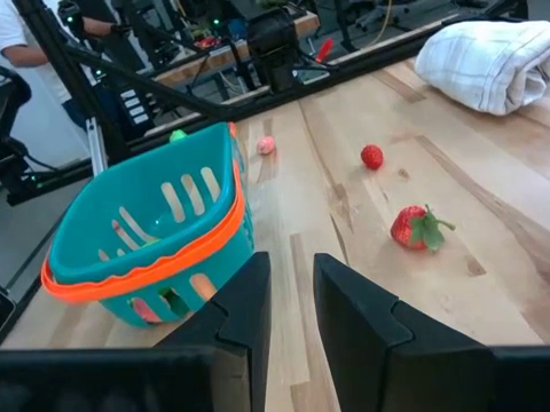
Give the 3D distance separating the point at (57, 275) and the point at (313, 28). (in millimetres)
1611 millimetres.
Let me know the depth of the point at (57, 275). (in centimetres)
26.9 centimetres.
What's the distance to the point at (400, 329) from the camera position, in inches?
2.6 inches.
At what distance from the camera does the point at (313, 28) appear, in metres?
1.615 metres.
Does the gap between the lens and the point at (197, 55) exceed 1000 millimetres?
Yes.
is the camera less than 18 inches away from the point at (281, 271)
Yes.
